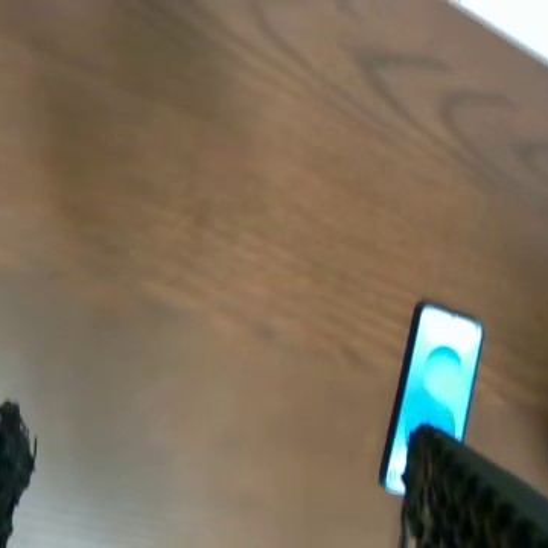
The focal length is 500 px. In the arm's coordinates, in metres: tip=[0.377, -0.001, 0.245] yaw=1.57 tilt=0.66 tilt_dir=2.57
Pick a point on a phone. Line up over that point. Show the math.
Phone: pixel (436, 385)
Going straight down, the gripper lands at: (69, 353)
Gap right in the picture: about 0.308 m
Gap up in the picture: about -0.033 m
Picture right, in the arm's axes = (cos(yaw), sin(yaw)) = (cos(1.57), sin(1.57)) = (0.001, 1.000)
Picture up, in the arm's axes = (-sin(yaw), cos(yaw)) = (-1.000, 0.001)
Move = gap right * picture right + gap up * picture up = 0.308 * (0.001, 1.000) + (-0.033) * (-1.000, 0.001) = (0.033, 0.308) m
Goal = tip + move = (0.377, -0.001) + (0.033, 0.308) = (0.410, 0.307) m
Length of the move = sqrt(0.033^2 + 0.308^2) = 0.310 m
Already lined up (within 0.02 m)? 0.310 >= 0.02, so no
